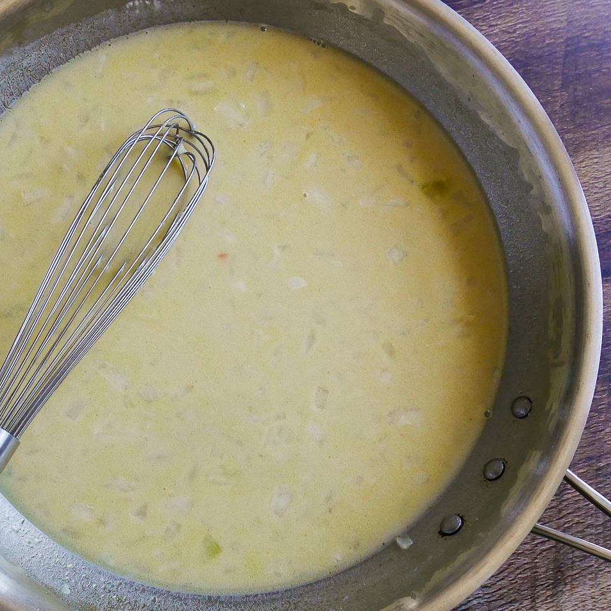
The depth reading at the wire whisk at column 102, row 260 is 38.5 cm.
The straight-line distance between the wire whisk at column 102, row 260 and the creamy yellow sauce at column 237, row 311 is 5.9 cm.
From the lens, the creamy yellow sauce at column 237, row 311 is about 38.6 cm away.
